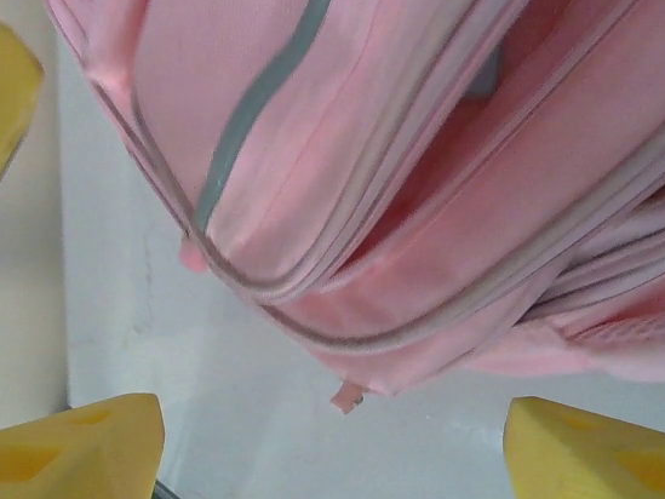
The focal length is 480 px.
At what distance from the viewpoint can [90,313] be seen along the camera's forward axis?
0.523 meters

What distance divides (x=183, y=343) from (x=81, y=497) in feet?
1.141

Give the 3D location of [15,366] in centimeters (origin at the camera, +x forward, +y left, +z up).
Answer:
(59.5, 40.3, -14.8)

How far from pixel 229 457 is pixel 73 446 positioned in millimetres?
331

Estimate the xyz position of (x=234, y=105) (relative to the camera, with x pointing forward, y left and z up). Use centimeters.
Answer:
(17.0, 3.5, 5.1)

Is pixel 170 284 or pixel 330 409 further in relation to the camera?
pixel 170 284

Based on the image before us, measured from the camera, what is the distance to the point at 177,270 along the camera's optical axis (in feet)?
1.299

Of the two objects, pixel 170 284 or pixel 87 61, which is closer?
pixel 87 61

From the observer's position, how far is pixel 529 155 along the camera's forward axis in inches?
4.77

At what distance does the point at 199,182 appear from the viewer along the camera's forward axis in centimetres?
18.6

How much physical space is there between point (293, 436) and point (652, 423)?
0.210 m

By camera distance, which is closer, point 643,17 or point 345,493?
point 643,17

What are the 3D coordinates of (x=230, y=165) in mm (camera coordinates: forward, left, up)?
(157, 34, 28)

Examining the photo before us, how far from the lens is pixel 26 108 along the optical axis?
0.130 meters

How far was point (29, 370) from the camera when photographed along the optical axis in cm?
60.9

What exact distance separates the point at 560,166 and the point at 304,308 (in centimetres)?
9.5

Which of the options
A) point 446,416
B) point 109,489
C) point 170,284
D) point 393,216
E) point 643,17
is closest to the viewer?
point 109,489

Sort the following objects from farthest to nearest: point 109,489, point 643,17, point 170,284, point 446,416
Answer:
point 170,284, point 446,416, point 643,17, point 109,489

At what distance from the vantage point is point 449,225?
0.450 feet

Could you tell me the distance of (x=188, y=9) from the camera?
177 mm

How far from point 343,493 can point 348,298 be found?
0.621ft

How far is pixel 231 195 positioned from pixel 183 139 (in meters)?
0.046

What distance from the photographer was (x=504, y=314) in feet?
0.502
